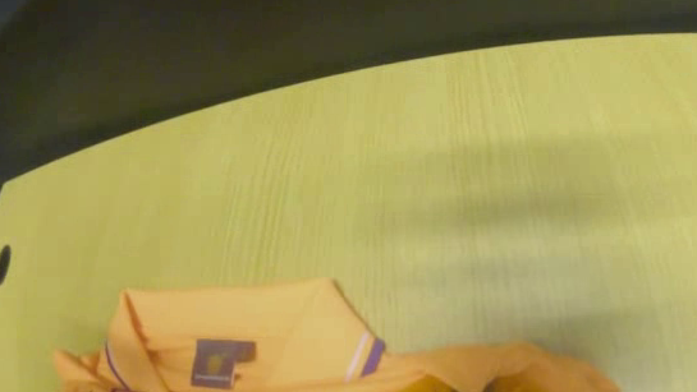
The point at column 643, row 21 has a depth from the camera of 20.5 centimetres.
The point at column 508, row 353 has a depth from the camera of 14.5 centimetres.
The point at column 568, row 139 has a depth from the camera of 19.5 centimetres.
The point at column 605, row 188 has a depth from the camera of 17.1 centimetres.
